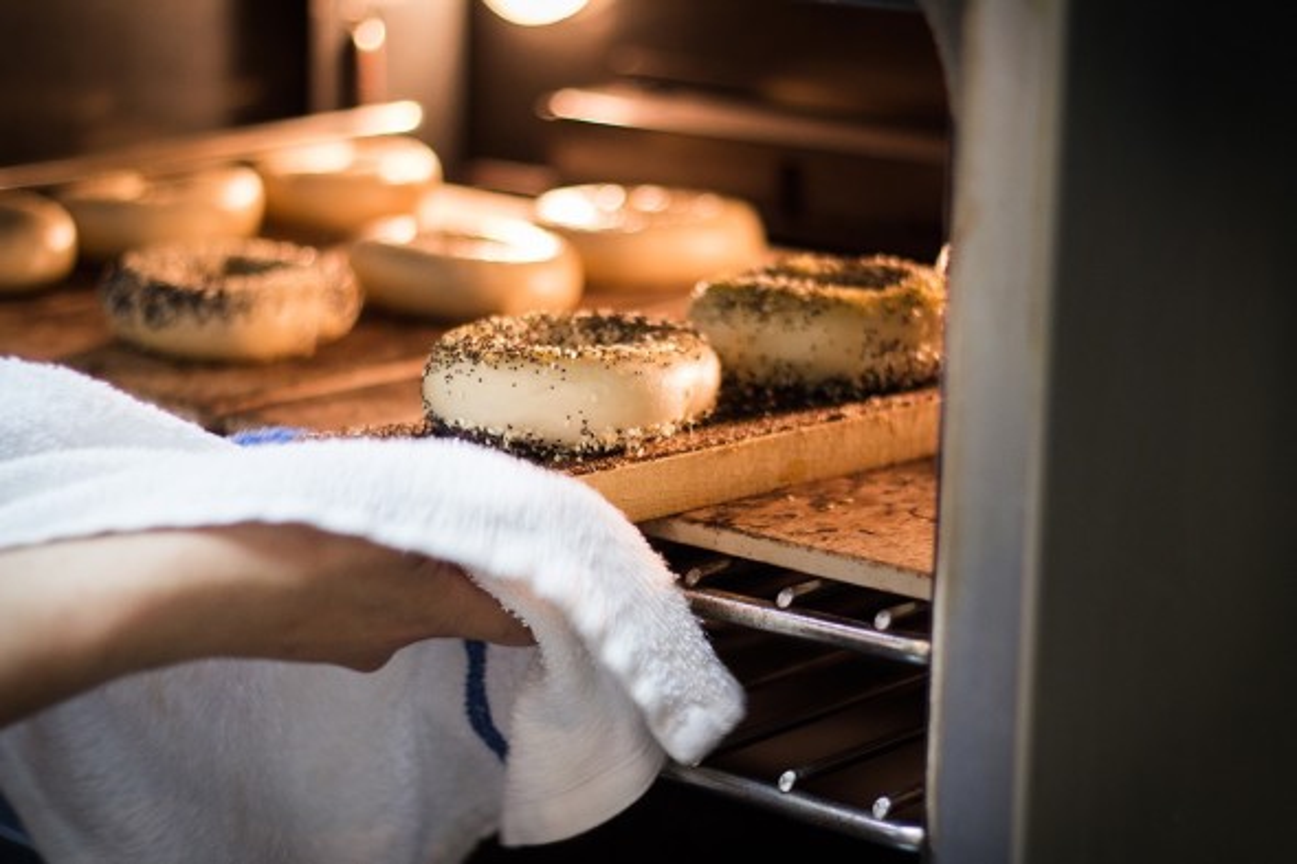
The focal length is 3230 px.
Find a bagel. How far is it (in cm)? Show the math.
Location: (570, 381)
Edge pixels: (423, 385), (719, 377)
Span in the image = √((719 − 423)² + (385 − 377)²) = 296 px
True span ≈ 10.3 cm
Depth = focal length × true span / span in the image = 3230 × 10.3 / 296 = 112.4 cm
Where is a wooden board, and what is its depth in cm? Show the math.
Location: (768, 456)
Edge pixels: (592, 486), (939, 412)
Span in the image = √((939 − 592)² + (486 − 412)²) = 355 px
True span ≈ 12.4 cm
Depth = focal length × true span / span in the image = 3230 × 12.4 / 355 = 112.8 cm
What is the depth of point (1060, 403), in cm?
87.2
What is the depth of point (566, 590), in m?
0.944
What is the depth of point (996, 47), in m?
0.863
